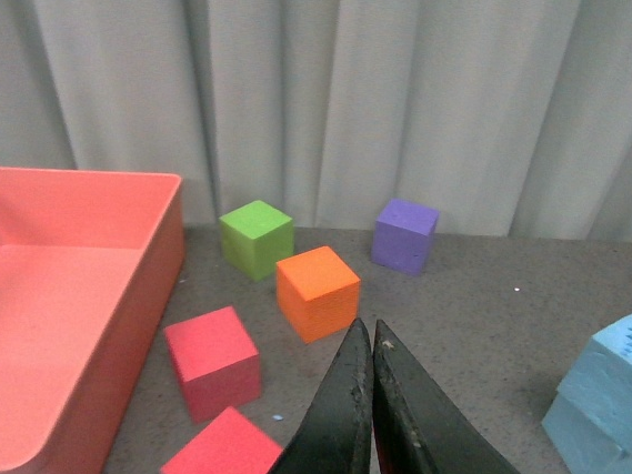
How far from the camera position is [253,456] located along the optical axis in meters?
0.273

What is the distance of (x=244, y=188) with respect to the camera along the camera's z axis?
1.893ft

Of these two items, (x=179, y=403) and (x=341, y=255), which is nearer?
(x=179, y=403)

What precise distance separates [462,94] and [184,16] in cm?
31.7

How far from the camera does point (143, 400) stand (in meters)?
0.374

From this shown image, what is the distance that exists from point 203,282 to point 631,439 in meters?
0.412

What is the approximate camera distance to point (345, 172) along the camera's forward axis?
1.854ft

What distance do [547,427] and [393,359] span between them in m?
0.359

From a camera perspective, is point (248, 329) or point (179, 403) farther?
point (248, 329)

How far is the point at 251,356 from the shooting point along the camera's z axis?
342 mm

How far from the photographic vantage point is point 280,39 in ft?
1.602

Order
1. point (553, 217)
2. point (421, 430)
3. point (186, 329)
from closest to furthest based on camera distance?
point (421, 430) < point (186, 329) < point (553, 217)

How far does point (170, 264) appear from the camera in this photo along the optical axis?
47.4 cm

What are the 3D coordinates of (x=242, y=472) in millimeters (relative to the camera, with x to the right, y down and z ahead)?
(-45, 144, 264)

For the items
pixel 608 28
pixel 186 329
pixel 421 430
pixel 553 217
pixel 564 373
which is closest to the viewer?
pixel 421 430

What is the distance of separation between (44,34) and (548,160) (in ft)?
1.995

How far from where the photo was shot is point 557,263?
1.874 ft

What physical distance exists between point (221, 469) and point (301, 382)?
0.449ft

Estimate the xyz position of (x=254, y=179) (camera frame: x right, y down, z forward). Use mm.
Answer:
(-78, -73, 572)

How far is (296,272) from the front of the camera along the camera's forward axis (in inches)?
16.83

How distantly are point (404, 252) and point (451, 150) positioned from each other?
143 mm

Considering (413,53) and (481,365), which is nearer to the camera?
(481,365)

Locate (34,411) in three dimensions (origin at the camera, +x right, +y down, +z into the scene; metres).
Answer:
(-0.234, 0.145, 0.362)
